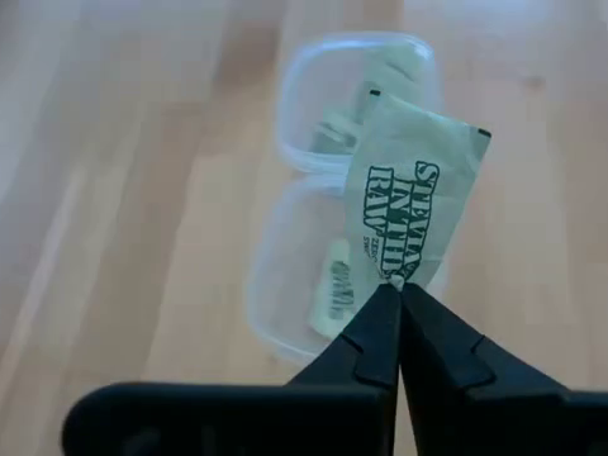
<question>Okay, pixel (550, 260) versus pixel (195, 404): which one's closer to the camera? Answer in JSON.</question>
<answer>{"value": "pixel (195, 404)"}</answer>
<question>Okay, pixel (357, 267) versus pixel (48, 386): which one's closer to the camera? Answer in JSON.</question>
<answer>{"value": "pixel (357, 267)"}</answer>
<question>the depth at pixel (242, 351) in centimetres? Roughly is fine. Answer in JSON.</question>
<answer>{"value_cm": 23}</answer>
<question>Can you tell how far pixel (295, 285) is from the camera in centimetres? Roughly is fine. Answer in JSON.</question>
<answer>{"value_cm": 24}</answer>
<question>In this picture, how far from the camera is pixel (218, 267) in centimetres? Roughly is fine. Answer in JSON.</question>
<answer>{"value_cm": 25}</answer>
